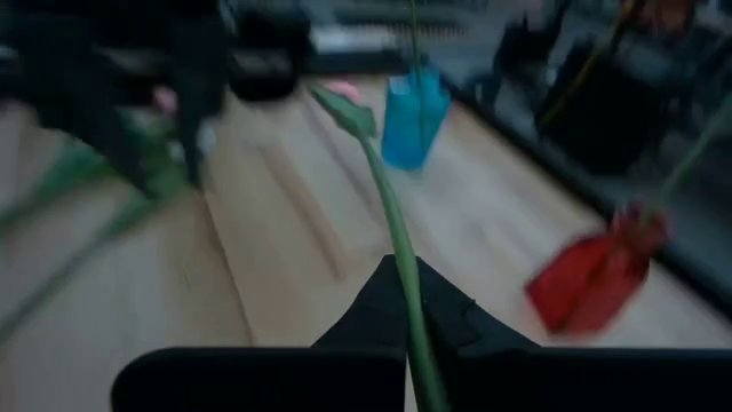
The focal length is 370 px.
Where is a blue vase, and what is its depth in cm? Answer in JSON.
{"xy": [405, 147], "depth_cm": 40.8}
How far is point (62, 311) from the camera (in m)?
0.236
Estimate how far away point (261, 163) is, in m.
0.383
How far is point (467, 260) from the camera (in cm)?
33.4
